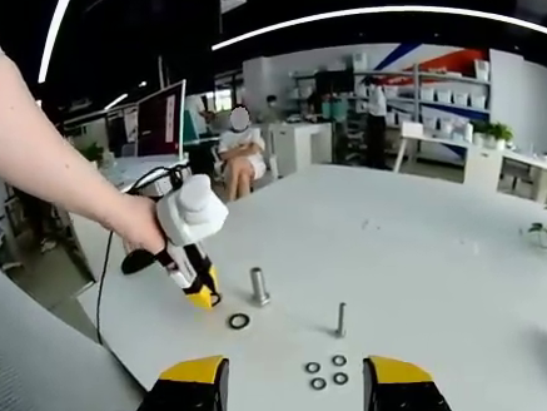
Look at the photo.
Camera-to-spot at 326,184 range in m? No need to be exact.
1.0
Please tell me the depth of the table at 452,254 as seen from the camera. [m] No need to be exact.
0.5
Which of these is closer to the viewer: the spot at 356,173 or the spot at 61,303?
spot at 356,173
